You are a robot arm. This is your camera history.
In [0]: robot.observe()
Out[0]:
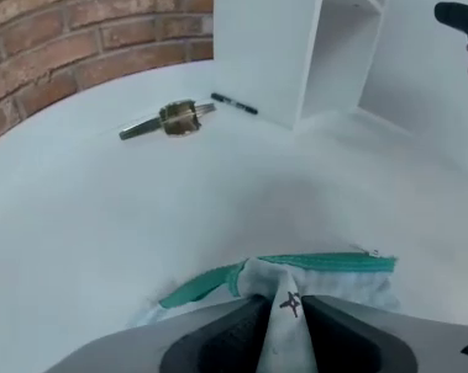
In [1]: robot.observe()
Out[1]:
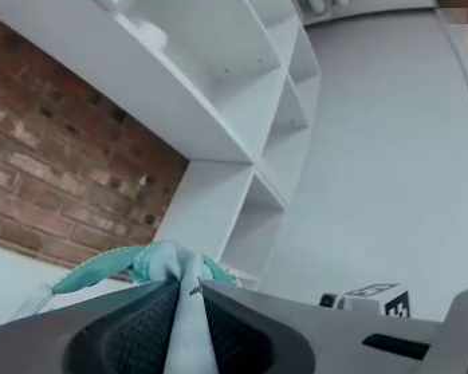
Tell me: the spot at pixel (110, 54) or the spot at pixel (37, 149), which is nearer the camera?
The spot at pixel (110, 54).

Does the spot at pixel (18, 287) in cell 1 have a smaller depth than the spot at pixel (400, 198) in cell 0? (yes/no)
No.

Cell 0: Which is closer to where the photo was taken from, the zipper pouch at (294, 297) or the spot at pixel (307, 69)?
The zipper pouch at (294, 297).

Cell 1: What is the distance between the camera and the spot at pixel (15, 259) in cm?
25.6 cm.

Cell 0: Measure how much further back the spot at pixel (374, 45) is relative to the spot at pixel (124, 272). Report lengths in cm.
17.5 cm.

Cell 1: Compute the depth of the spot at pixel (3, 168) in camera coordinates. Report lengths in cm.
26.7 cm.

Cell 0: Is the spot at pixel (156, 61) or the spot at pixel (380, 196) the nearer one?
The spot at pixel (380, 196).

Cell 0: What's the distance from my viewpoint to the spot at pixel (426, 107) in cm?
37.5 cm.

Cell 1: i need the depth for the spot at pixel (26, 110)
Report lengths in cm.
28.9 cm.

